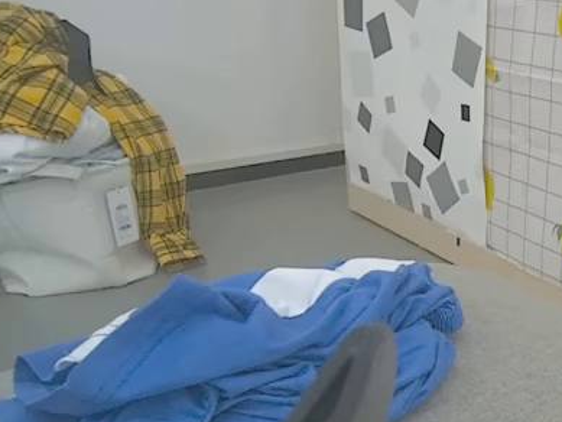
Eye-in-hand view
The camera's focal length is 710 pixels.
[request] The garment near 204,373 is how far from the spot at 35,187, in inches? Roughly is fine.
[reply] Estimated: 45 in.
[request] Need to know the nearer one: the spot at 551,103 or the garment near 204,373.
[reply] the garment near 204,373
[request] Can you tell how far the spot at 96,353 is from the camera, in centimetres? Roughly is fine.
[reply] Close to 37 cm.
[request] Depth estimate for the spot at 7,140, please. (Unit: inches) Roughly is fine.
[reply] Depth: 53 in.
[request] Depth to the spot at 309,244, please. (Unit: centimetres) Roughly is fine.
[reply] Estimated at 163 cm.
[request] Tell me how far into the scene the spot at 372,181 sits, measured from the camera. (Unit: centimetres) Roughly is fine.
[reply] 168 cm, roughly.
